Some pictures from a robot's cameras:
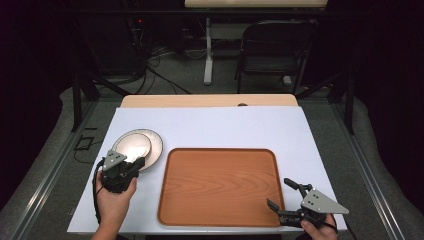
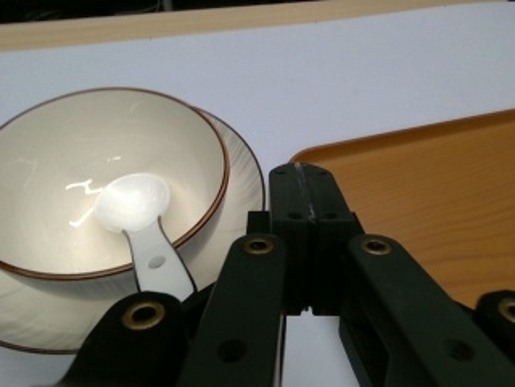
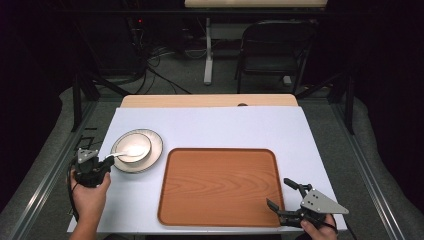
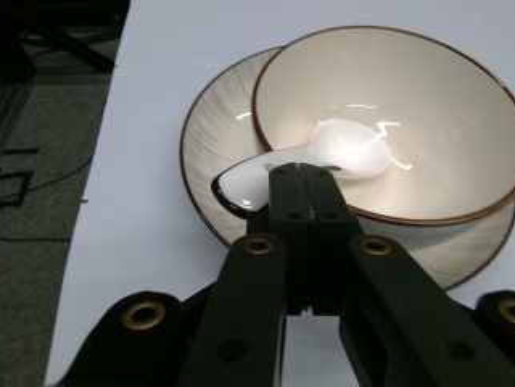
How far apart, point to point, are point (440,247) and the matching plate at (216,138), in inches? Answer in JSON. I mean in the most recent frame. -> {"estimate_in": 5.3}
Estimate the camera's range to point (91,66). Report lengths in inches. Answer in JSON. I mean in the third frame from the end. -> {"estimate_in": 13.1}
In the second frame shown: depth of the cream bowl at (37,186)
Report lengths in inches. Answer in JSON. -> {"estimate_in": 7.3}
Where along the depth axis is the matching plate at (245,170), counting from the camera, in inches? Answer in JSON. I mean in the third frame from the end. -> {"estimate_in": 9.0}
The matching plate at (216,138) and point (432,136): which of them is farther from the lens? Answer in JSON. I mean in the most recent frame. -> {"estimate": "matching plate at (216,138)"}
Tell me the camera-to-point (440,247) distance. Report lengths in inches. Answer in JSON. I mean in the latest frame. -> {"estimate_in": 6.1}
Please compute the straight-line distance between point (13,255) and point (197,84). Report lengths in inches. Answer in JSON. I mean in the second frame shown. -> {"estimate_in": 8.4}
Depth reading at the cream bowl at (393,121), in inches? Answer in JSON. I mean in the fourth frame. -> {"estimate_in": 7.5}
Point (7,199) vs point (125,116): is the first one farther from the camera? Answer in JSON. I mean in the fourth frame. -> {"estimate": true}
